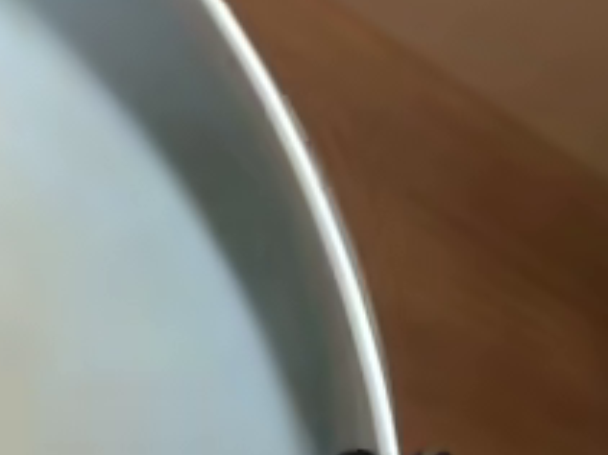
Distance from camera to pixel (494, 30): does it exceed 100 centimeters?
no
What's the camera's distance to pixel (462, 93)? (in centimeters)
roughly 65.0 centimeters
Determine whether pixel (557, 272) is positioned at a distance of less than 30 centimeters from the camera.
no
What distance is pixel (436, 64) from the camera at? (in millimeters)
roughly 620 millimeters
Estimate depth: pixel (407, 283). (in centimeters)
roughly 53.6 centimeters
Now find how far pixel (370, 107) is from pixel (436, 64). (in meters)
roughly 0.078 meters
